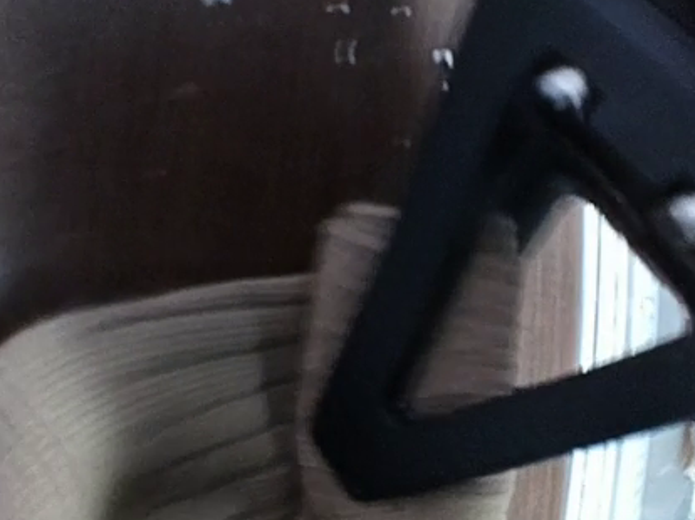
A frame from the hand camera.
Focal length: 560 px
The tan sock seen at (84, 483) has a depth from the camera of 6.2 centimeters.
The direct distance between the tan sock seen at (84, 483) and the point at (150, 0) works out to 6.4 centimeters.
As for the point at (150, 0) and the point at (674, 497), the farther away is the point at (674, 497).
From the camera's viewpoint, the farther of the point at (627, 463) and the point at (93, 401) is the point at (627, 463).
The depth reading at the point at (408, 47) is 11.7 centimeters.
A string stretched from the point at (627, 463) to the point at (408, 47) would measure 23.9 centimeters.
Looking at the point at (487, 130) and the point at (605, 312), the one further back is the point at (605, 312).
